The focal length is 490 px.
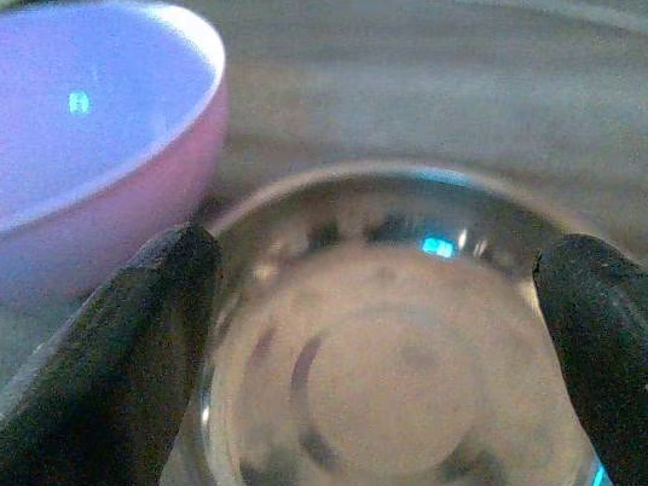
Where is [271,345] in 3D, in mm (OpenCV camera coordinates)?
(-15, 30, 146)

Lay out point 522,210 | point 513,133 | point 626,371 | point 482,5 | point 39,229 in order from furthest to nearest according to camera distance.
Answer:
point 482,5
point 513,133
point 522,210
point 39,229
point 626,371

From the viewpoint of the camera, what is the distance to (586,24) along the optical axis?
26.8cm

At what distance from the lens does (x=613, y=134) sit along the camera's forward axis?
0.197 metres

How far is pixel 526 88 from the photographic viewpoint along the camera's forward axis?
0.752 ft

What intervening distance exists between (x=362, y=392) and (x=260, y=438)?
2.9 cm

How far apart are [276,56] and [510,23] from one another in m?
0.140

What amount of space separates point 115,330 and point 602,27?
304mm

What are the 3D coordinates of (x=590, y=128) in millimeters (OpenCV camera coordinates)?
(114, -49, 202)

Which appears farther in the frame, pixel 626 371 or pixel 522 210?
pixel 522 210

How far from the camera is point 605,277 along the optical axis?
2.97 inches

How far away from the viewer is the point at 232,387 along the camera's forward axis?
0.458 ft

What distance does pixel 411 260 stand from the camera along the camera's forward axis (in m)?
0.157

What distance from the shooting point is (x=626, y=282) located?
7.3 centimetres

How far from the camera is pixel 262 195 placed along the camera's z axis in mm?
162

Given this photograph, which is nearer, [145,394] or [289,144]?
[145,394]

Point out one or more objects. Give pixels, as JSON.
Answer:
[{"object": "steel bowl", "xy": [387, 388]}, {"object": "lilac bowl", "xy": [73, 157]}]

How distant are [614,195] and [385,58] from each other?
0.144 m
